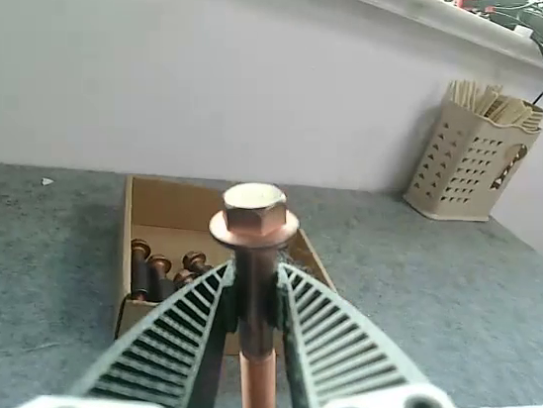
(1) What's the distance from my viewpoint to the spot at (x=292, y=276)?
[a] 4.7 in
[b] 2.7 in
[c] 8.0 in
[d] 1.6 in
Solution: [a]
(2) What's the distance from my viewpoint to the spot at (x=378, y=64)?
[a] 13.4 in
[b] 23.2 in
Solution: [b]
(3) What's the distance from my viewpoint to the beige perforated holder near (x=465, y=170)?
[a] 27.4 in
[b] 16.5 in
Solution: [a]
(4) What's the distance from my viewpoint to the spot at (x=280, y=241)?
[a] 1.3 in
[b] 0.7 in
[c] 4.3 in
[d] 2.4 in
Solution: [c]
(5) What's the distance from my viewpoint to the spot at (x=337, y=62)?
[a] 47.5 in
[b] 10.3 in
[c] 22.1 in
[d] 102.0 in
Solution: [c]
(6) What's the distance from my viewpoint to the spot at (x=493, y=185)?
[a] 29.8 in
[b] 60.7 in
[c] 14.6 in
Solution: [a]
